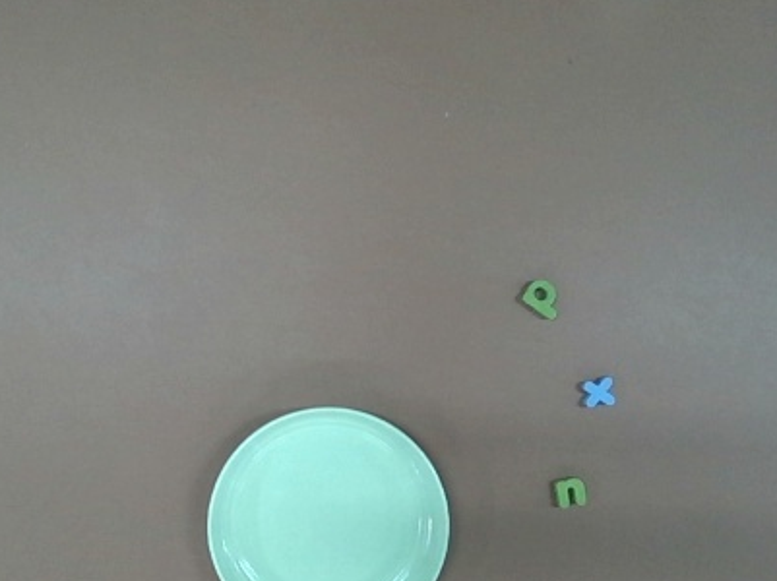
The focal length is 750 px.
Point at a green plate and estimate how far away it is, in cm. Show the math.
Pixel: (328, 523)
Edge pixels: (208, 526), (450, 526)
Span in pixels = 450 − 208 = 242 px
Real span ≈ 20.1 cm
Distance = focal length × real span / span in pixels = 750 × 20.1 / 242 = 62.3 cm
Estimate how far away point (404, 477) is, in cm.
63.7
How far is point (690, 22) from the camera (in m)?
0.616
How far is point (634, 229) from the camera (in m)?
0.628
